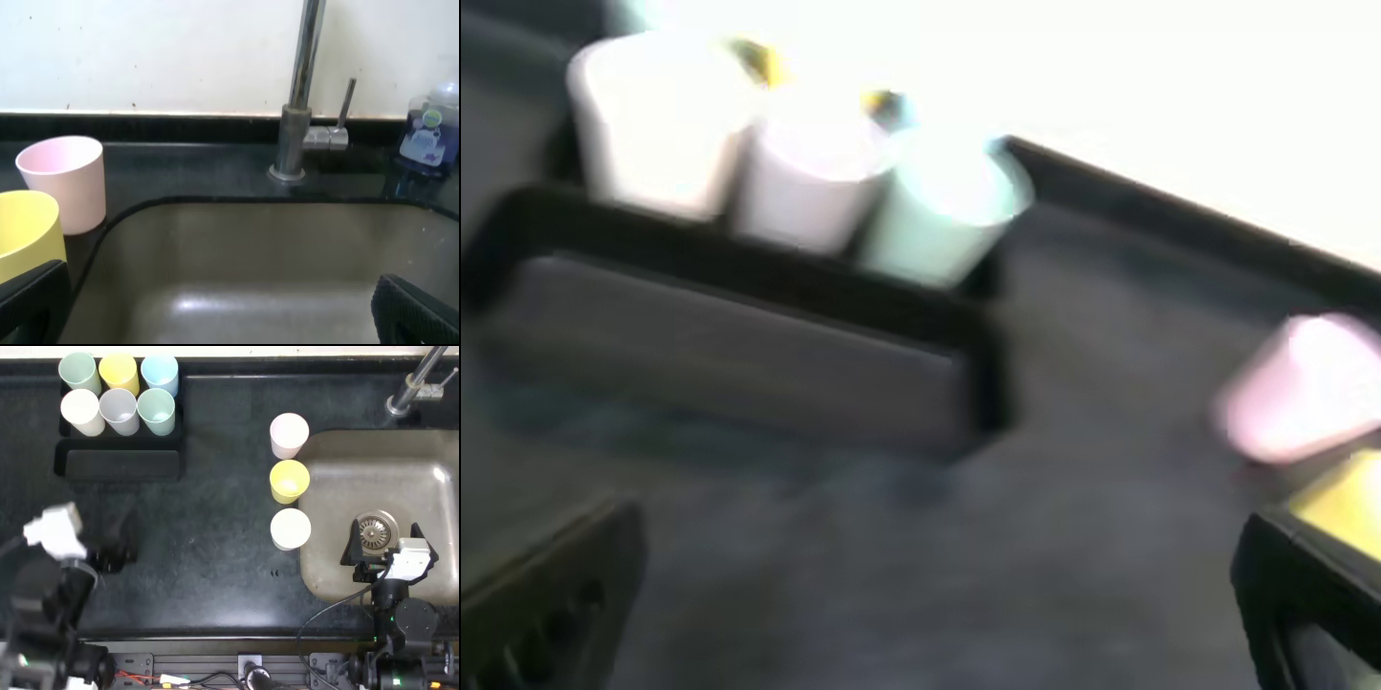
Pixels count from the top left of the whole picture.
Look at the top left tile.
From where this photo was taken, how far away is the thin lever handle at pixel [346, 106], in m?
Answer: approx. 0.406 m
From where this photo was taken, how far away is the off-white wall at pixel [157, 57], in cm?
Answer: approx. 45.5 cm
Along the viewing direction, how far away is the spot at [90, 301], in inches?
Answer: approx. 11.5 in
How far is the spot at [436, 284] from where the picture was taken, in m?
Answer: approx. 0.413 m
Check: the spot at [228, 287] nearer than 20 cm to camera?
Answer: no
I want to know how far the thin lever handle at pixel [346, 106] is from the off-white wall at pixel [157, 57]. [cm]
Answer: approx. 27.3 cm
